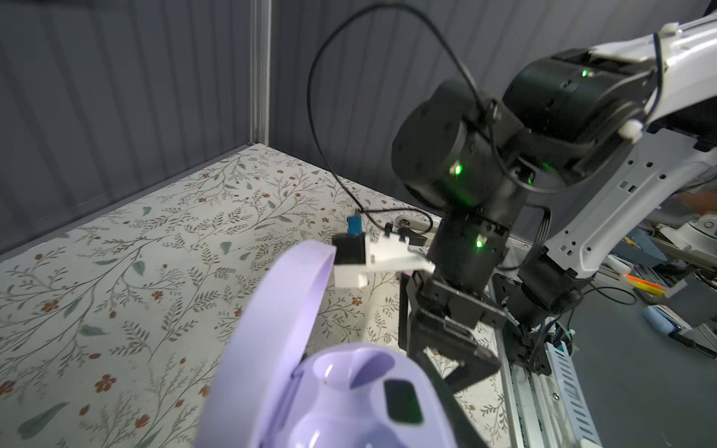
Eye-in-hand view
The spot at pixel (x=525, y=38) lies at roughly 52 cm from the camera.
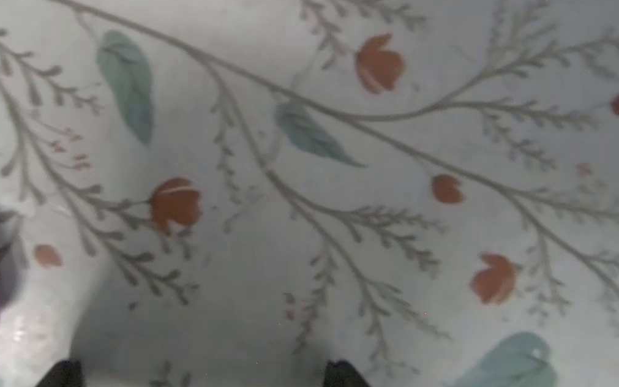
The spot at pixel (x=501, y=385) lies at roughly 12 cm from the camera.
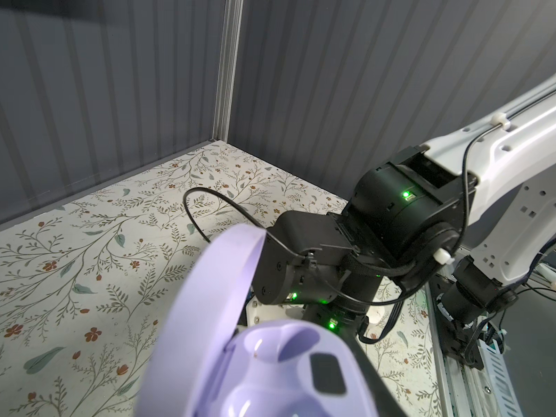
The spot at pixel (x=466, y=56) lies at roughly 52 cm from the camera.
